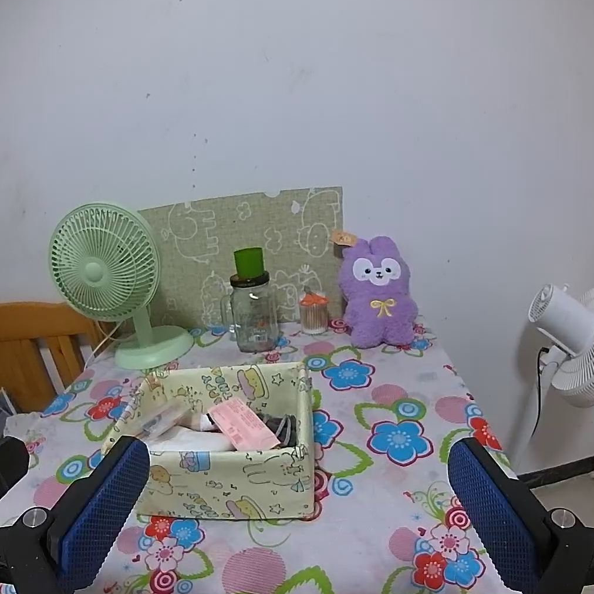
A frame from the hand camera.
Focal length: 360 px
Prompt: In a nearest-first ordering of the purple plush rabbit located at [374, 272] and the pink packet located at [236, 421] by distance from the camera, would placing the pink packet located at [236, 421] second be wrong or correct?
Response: wrong

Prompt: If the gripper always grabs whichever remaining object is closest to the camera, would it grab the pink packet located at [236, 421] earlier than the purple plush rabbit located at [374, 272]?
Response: yes

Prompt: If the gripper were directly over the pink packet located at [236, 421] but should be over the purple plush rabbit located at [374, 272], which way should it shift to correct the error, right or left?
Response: right

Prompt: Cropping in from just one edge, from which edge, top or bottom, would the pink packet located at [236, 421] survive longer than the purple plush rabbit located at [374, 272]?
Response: top

